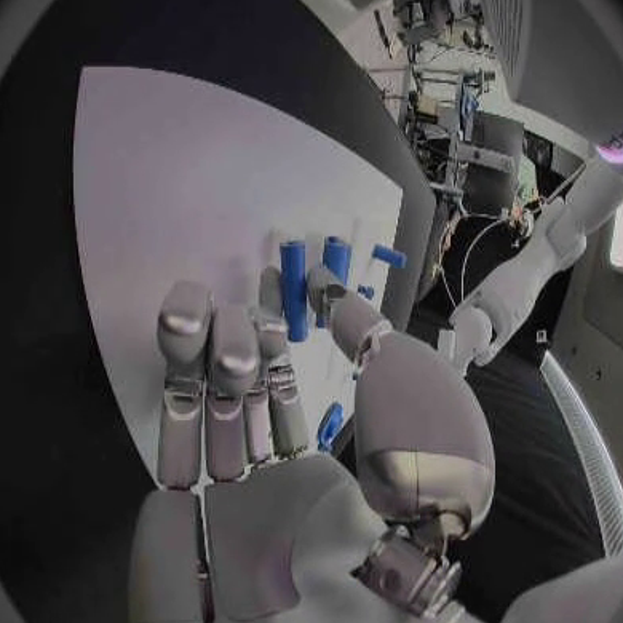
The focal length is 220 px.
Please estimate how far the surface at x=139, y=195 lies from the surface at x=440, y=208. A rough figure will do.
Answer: About 155cm.
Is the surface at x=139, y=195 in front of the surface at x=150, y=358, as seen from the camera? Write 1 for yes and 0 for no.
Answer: 1
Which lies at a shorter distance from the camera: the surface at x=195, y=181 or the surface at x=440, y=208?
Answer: The nearer one is the surface at x=195, y=181.
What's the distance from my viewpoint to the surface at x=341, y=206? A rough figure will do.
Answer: That's 19cm.
